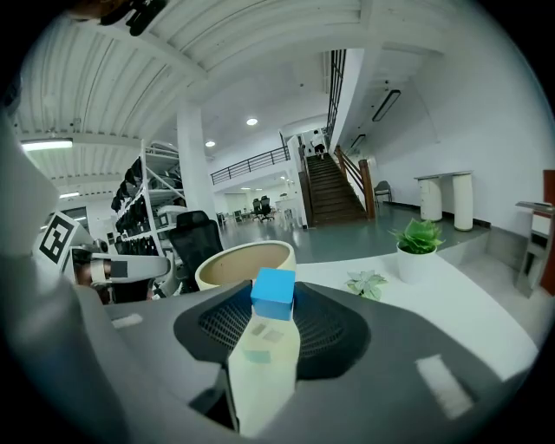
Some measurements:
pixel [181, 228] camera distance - 1.11 m
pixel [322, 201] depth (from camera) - 3.28 m
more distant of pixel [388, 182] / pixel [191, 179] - pixel [388, 182]
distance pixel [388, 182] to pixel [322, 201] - 1.94 m
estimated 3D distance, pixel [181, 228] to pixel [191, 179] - 0.55 m
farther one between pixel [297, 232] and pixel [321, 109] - pixel [321, 109]
